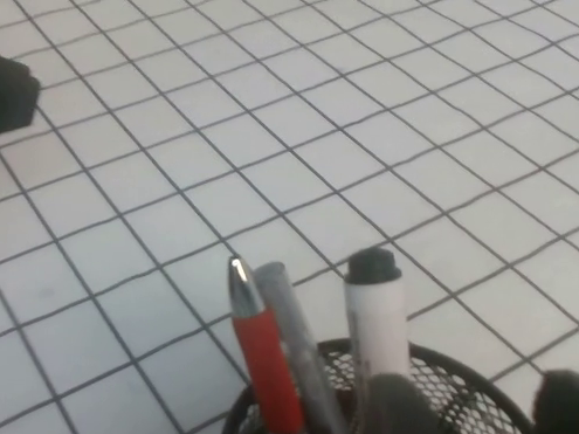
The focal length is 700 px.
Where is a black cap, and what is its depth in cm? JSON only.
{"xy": [372, 266], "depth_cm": 19.7}
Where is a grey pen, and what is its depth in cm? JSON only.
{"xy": [323, 412], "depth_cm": 22.0}
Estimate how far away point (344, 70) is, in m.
0.506
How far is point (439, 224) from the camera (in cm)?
39.9
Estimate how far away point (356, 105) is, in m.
0.477
